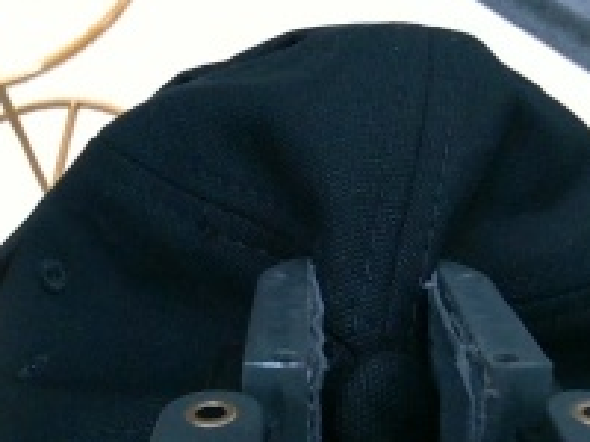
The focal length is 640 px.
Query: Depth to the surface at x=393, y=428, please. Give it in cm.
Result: 9.6 centimeters or so.
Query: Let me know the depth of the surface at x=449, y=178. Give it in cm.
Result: Roughly 11.5 centimeters.
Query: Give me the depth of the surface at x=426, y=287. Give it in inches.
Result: Its depth is about 4.2 inches.
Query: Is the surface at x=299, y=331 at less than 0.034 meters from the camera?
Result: Nope
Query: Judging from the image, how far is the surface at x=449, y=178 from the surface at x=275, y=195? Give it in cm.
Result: They're about 3.2 centimeters apart.
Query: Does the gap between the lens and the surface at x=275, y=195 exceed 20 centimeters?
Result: Nope
